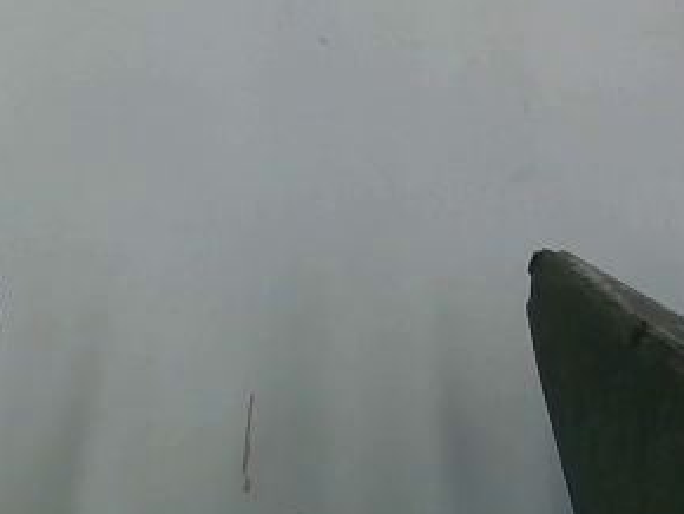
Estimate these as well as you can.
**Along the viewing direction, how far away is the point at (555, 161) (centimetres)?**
28.8 centimetres

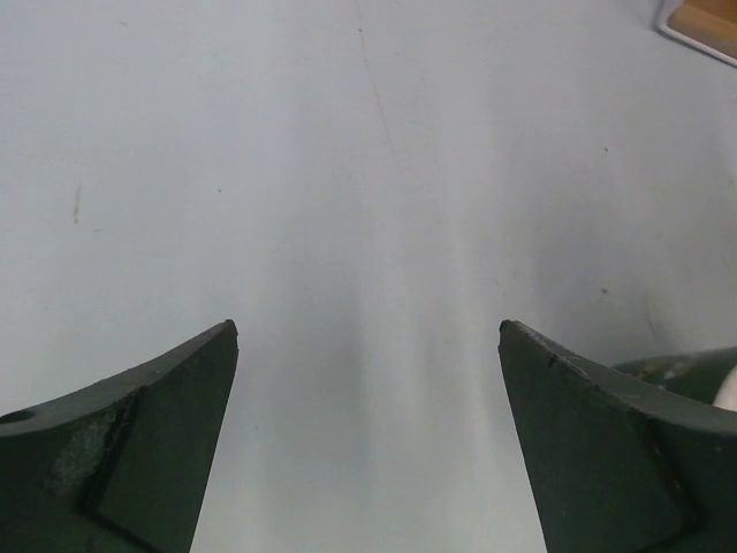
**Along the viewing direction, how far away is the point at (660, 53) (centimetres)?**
34.7 centimetres

